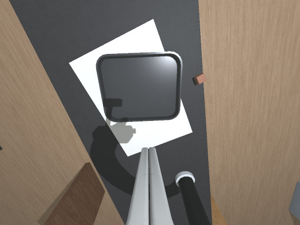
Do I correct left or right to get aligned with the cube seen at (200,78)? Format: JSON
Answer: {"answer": "right"}
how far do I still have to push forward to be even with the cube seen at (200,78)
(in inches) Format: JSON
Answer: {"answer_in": 11.0}
